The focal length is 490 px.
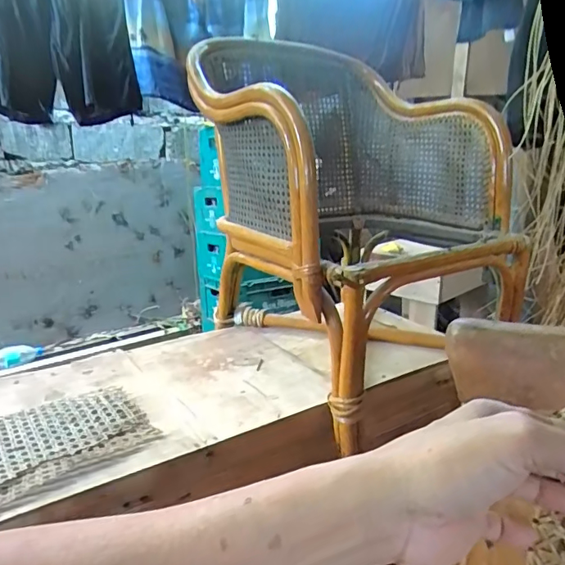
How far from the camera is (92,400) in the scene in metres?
0.783

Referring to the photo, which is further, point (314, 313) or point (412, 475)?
point (314, 313)

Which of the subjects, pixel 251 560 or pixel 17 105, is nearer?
pixel 251 560

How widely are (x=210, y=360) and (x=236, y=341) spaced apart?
0.310ft

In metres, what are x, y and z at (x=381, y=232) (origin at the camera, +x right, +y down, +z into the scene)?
(0.254, -0.129, 1.250)

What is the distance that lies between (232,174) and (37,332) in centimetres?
139.1

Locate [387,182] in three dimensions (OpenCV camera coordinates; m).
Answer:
(0.262, -0.249, 1.216)

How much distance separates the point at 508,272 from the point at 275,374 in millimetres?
487

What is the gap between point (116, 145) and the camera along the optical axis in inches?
84.33

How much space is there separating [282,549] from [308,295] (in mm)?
537

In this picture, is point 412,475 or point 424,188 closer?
point 412,475

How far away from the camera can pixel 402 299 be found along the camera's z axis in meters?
2.053

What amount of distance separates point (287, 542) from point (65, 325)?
6.610ft

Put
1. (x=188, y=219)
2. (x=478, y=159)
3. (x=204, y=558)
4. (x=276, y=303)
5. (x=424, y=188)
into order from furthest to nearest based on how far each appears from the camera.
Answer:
(x=188, y=219) > (x=276, y=303) > (x=424, y=188) > (x=478, y=159) > (x=204, y=558)

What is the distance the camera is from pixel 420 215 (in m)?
1.176

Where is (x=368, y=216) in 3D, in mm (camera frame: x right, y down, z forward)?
(214, -165, 1222)

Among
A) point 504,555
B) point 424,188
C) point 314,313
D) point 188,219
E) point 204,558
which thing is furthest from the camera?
point 188,219

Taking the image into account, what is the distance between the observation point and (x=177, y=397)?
825 millimetres

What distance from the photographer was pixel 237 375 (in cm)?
90.0

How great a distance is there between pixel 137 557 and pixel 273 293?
1796 mm

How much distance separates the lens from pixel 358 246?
4.173 ft

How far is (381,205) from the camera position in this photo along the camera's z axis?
1.224m

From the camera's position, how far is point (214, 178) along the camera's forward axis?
80.79 inches
